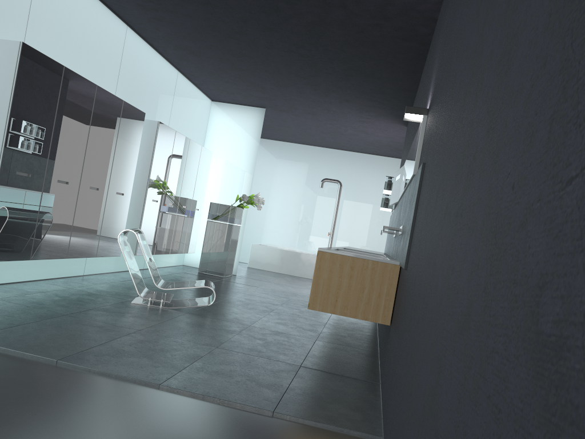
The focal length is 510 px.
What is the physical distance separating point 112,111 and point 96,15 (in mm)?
1291

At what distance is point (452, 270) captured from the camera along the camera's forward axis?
5.52 ft

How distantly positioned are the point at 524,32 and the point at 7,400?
3.05 meters

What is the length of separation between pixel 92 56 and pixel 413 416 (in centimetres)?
653

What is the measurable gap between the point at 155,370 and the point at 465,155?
2825 mm

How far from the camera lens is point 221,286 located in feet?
29.6

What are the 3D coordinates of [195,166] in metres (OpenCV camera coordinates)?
(-1.94, -1.27, 10.07)

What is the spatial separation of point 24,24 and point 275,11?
2.83 meters

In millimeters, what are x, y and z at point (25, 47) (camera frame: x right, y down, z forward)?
(-2663, -1831, 5060)

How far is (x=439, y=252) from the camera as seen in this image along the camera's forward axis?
210 cm

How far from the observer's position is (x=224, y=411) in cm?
324

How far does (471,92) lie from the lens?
1972mm

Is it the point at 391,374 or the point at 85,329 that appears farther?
the point at 85,329

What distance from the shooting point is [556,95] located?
897 mm

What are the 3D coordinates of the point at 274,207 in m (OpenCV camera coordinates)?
(-0.54, -0.69, 15.08)

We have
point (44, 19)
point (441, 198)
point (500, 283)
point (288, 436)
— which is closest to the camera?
point (500, 283)

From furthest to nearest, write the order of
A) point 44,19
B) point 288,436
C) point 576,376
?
point 44,19 > point 288,436 > point 576,376

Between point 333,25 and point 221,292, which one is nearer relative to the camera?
point 333,25

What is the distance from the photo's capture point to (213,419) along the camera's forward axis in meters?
3.08

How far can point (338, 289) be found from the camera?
448 centimetres

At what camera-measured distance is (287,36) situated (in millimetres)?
6907

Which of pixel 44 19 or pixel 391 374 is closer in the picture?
pixel 391 374

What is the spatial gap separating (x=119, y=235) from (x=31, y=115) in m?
1.62
